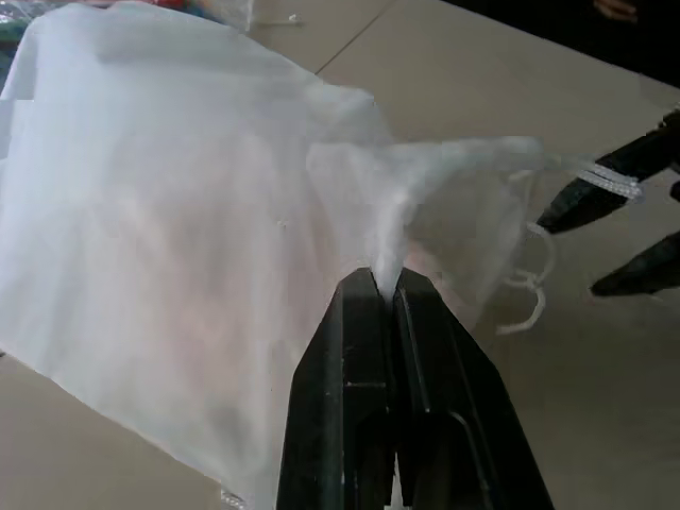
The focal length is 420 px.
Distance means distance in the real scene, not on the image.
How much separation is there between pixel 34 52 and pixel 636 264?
12.32 inches

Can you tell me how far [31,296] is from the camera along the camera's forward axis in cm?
17.1

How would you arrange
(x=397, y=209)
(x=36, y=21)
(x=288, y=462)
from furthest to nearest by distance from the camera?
1. (x=36, y=21)
2. (x=397, y=209)
3. (x=288, y=462)

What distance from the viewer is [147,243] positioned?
6.11 inches

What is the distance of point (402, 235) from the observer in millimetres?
84

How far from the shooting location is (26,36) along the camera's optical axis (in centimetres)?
22.1

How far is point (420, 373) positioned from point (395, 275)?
23mm

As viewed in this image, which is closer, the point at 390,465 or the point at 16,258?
the point at 390,465

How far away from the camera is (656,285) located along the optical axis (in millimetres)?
168

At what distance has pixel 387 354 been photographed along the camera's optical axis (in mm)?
68

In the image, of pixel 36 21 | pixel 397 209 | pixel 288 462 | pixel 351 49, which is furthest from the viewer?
pixel 351 49

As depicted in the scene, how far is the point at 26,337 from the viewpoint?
0.170 metres

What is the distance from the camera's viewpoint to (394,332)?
0.072m

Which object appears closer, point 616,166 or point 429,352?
point 429,352

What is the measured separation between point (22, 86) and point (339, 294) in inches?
8.99

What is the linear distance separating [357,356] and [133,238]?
4.92 inches

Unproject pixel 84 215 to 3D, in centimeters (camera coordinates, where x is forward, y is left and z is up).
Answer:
(16.7, 10.3, 1.7)

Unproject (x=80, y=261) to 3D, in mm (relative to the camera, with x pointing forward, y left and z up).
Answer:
(167, 104, -2)

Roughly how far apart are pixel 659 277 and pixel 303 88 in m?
0.177

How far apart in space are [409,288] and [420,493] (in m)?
0.033

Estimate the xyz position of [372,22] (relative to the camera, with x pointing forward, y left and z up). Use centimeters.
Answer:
(41.3, -3.2, 23.3)

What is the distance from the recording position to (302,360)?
0.216ft
